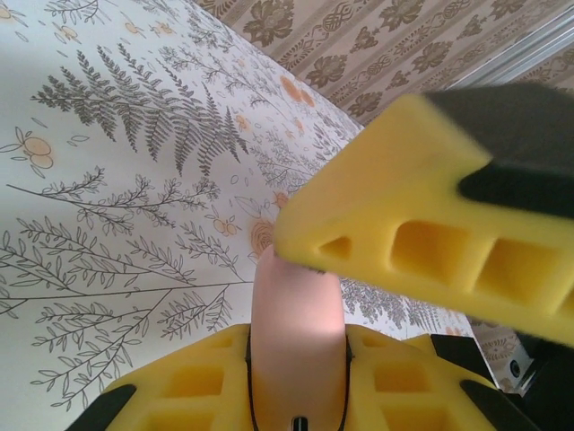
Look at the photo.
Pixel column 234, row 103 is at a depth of 0.319 meters.
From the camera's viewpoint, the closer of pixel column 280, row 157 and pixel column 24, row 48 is pixel column 24, row 48.
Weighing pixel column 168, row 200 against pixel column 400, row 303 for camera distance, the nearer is pixel column 168, row 200.
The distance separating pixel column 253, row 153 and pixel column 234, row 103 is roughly 0.054 meters.
